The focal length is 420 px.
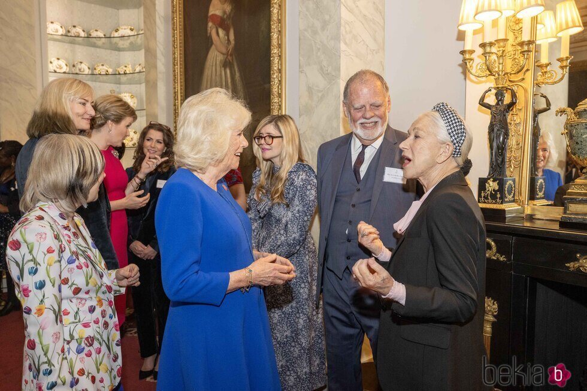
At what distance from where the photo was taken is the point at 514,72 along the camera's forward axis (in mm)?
2994

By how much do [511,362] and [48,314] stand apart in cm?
268

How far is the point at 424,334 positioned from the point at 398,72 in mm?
2667

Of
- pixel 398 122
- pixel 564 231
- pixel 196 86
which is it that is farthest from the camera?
pixel 196 86

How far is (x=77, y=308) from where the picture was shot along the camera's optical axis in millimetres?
1745

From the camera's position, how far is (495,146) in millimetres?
2924

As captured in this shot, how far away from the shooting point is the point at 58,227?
1.72 metres

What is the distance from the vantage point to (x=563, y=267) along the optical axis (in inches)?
95.4

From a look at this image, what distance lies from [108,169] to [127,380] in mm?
1712

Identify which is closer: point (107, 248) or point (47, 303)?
point (47, 303)

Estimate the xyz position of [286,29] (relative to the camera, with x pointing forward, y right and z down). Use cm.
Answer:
(403, -7, -160)

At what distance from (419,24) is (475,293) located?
8.95 feet

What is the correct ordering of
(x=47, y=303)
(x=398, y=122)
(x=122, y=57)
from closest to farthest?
1. (x=47, y=303)
2. (x=398, y=122)
3. (x=122, y=57)

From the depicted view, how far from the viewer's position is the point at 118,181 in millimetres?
3373

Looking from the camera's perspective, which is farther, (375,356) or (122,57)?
(122,57)

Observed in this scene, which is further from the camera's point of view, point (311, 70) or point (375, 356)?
point (311, 70)

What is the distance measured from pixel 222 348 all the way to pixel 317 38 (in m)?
2.86

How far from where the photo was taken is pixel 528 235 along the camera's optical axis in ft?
8.47

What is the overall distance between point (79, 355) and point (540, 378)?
2.74 meters

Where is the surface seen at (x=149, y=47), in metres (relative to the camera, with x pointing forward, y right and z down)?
(5.94, -2.04, -2.10)

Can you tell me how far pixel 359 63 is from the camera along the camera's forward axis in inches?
142

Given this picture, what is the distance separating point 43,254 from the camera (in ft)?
5.25

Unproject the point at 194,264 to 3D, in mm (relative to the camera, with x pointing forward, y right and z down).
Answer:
(1639, -388, 272)
